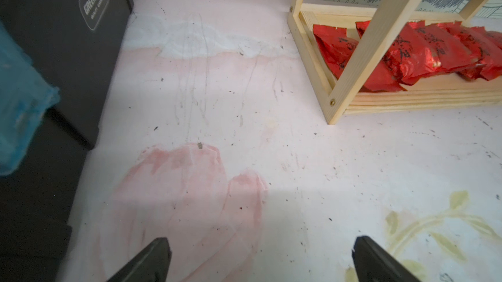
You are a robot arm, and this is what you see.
In the hand cam, gripper up or down to aim squarely at the red tea bag near (337,45)?
Answer:
Up
Operator here: in the gripper camera, should I jog up or down to aim at the red packet near (456,58)?
Answer:
Up
Horizontal alignment with the red packet near (456,58) requires moving which way, left or right?
Answer:
Right
Approach-axis distance from fingertips to the red tea bag near (337,45), please.
Answer:
Approximately 159mm
With respect to the gripper, is the red tea bag near (337,45) located on the left or on the right?
Answer:
Right
